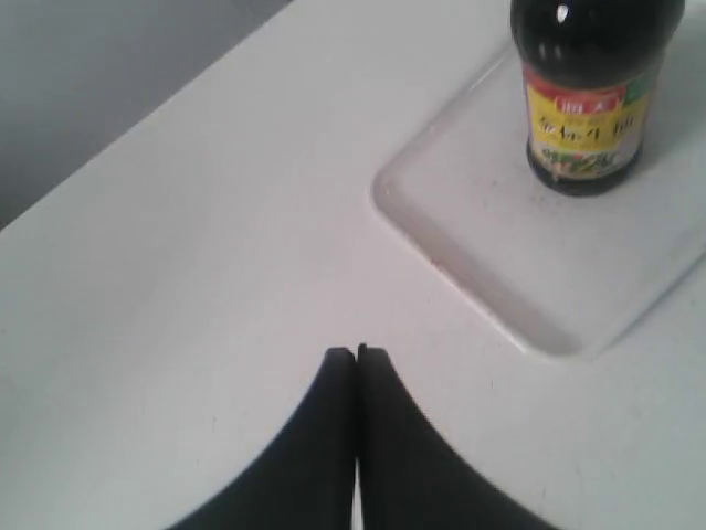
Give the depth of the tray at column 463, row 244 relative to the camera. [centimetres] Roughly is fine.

Roughly 37 centimetres

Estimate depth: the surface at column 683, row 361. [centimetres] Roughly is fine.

Roughly 31 centimetres

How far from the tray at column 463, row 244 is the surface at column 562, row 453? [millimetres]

Roughly 137 millimetres

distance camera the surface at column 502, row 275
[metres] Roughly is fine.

Roughly 0.35 metres

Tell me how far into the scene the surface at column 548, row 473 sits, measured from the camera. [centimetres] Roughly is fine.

Roughly 32 centimetres

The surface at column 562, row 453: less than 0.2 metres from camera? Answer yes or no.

No

